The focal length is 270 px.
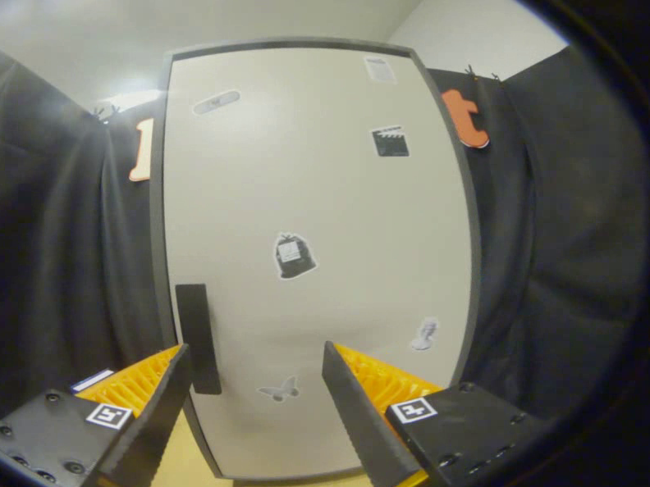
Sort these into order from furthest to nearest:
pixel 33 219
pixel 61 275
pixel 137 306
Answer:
pixel 137 306 → pixel 61 275 → pixel 33 219

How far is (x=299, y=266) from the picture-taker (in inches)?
12.02

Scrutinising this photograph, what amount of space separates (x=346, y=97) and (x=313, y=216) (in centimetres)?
19.9

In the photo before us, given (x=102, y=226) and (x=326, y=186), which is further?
(x=102, y=226)

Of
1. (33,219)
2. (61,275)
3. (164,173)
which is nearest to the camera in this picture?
(164,173)

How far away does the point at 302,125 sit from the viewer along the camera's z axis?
0.307 meters

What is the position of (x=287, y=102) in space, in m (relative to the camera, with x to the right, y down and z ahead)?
(-0.038, -0.212, 0.305)

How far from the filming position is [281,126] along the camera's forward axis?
0.993ft

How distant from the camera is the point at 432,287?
0.334m

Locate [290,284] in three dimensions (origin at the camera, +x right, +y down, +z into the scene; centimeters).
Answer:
(-3.8, 5.4, 30.4)

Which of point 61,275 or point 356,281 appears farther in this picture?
point 61,275

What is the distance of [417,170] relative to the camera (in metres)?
0.330

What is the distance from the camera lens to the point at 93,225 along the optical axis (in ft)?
2.325

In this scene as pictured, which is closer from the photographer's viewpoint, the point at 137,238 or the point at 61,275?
the point at 61,275

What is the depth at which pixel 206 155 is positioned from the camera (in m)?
0.289

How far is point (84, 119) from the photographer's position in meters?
0.617

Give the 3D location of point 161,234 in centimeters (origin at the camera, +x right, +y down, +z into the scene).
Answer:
(-19.6, -1.3, 28.1)

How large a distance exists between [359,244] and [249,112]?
9.24 inches

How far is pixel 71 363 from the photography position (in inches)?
18.57

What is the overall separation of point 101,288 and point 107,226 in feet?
0.897

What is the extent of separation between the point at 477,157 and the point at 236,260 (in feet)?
3.283

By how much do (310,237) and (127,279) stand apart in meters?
0.816

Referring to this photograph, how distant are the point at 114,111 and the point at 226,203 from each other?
3.868ft
